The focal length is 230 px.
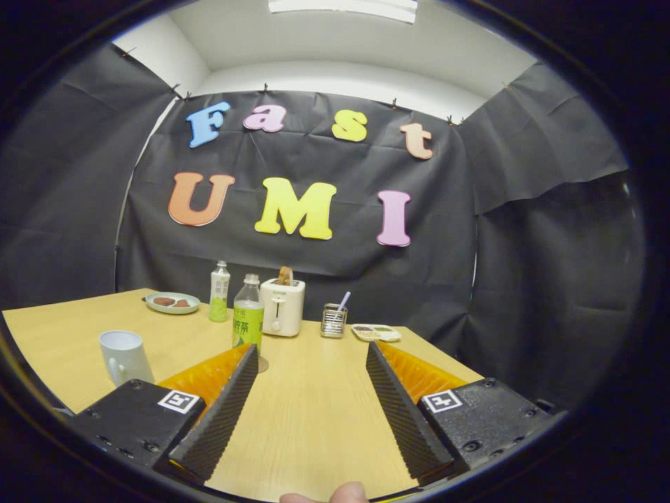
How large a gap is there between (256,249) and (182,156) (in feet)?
2.450

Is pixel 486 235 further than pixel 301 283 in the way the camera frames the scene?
Yes

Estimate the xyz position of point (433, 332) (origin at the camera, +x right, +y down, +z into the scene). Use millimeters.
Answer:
(483, 436, 940)

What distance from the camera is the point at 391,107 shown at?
116.0cm

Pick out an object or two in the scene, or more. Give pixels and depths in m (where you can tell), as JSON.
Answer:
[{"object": "plate", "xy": [172, 302], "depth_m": 0.641}, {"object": "white cup", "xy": [123, 356]}, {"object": "shallow dish", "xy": [376, 332], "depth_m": 0.698}, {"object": "light wooden table", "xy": [308, 420], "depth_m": 0.235}, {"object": "white toaster", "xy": [283, 305], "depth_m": 0.625}, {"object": "small mesh holder", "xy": [335, 321]}]

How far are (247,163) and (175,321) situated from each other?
0.891m

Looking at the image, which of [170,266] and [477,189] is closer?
[170,266]

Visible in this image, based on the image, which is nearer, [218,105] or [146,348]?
[146,348]

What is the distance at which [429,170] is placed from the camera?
1.067 metres

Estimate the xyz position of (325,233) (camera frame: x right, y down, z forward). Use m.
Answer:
(-0.042, -0.092, 1.010)

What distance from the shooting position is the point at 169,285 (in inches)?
32.51

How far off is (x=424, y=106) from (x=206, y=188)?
5.123ft

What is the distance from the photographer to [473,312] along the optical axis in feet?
2.914

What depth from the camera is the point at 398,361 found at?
0.119 metres

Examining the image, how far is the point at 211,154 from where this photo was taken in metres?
0.946

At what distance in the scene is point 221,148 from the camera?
37.87 inches

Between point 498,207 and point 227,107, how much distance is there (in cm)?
164.1

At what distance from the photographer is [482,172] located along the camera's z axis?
96.4cm
